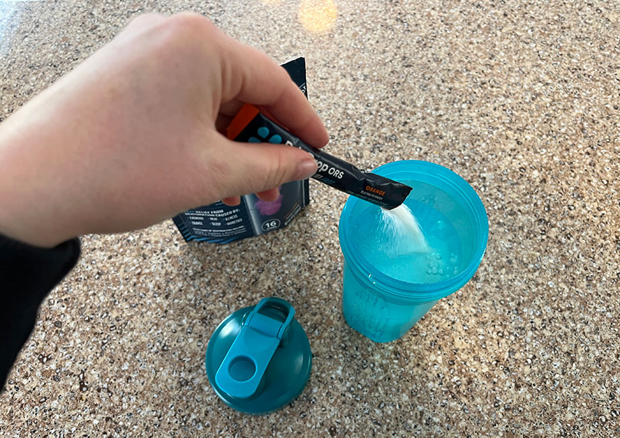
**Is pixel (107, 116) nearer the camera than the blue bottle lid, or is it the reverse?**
pixel (107, 116)

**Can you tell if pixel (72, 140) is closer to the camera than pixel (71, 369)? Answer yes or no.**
yes

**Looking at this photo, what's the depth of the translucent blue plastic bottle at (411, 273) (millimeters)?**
438

